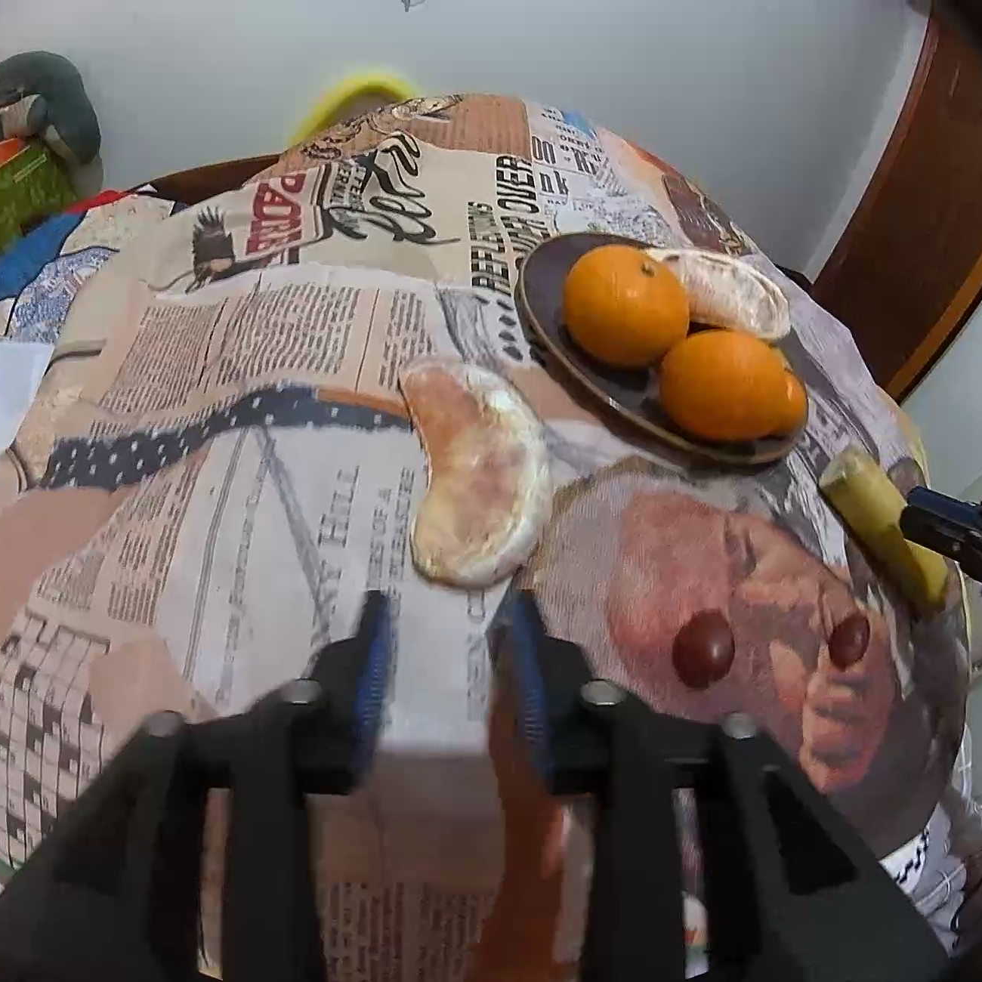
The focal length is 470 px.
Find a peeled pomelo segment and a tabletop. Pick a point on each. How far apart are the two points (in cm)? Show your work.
Peeled pomelo segment: pixel (480, 478), depth ≈ 16.1 cm
Tabletop: pixel (189, 467), depth ≈ 15.7 cm
Offset in the image plane ≈ 11.0 cm
Depth offset = 16.1 − 15.7 = 0.4 cm
Total distance = √(offset in the image plane² + depth offset²) = √(11.0² + 0.4²) = 11.0 cm
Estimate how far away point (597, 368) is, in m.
0.214
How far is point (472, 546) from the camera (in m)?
0.150
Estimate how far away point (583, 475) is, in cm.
18.4
